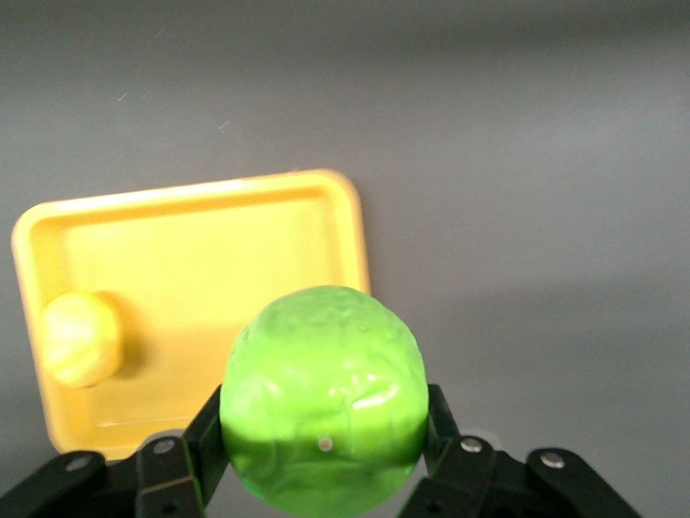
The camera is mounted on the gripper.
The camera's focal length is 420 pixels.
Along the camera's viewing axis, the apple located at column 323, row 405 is 11.6 centimetres out.
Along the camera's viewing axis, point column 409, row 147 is 41.8 centimetres out.
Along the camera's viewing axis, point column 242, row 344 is 13.5 centimetres out.
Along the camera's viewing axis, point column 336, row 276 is 42.6 centimetres out.
